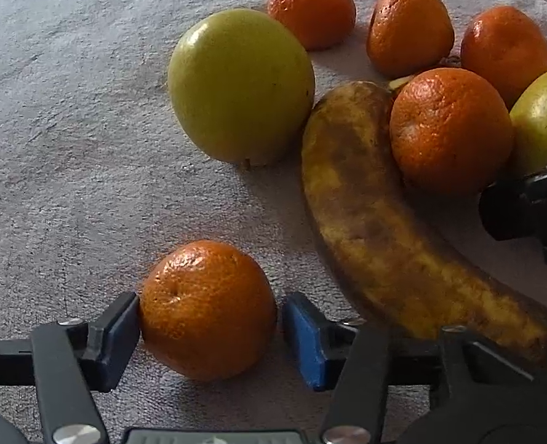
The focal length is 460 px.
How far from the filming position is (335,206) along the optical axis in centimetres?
15.1

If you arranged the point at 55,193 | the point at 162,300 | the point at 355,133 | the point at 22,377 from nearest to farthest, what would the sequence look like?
the point at 22,377, the point at 162,300, the point at 355,133, the point at 55,193

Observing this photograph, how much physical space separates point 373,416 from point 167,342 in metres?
0.08

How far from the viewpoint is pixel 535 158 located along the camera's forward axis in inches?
5.46

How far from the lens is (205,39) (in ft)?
0.55

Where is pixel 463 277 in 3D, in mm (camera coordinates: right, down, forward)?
(57, 17, 129)

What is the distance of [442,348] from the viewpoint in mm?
92

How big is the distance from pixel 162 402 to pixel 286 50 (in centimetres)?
14.3

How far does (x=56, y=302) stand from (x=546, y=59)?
0.24 meters

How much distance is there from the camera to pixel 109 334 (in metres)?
0.11

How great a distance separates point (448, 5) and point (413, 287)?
0.19 metres

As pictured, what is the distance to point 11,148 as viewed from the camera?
23.4 cm

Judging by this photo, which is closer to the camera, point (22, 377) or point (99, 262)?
point (22, 377)

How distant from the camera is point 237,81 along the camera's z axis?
0.549 feet

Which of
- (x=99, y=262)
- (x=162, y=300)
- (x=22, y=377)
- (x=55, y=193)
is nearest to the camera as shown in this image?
(x=22, y=377)

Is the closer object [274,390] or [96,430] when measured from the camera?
[96,430]

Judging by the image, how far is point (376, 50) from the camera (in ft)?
0.65

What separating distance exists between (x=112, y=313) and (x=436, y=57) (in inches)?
6.83

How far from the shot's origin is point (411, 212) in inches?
5.69

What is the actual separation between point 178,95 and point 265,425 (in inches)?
5.05

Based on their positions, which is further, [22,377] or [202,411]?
[202,411]

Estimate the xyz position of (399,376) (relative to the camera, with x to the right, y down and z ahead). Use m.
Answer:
(0.029, 0.035, 0.097)

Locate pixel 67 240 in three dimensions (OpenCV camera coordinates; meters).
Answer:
(-0.092, 0.009, 0.193)
